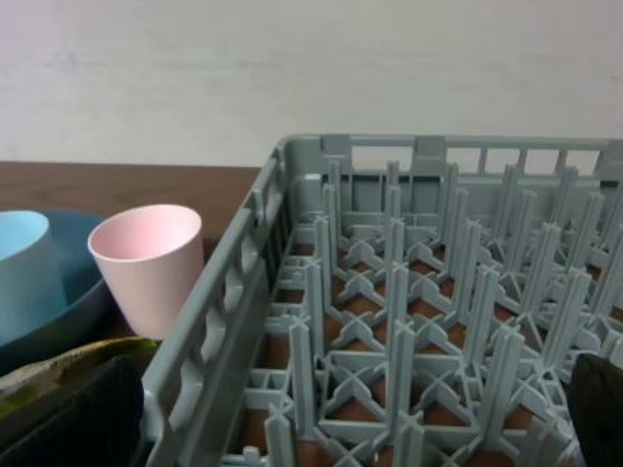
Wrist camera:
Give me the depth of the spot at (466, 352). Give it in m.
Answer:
About 0.289 metres
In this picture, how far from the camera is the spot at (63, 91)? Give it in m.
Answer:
About 0.626 metres
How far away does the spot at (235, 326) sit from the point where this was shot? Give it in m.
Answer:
About 0.273 metres
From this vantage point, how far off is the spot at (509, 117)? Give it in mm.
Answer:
About 539 millimetres
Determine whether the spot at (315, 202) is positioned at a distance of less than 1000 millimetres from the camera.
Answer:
Yep
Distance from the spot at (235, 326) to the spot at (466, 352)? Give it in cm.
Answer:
About 15.2 centimetres
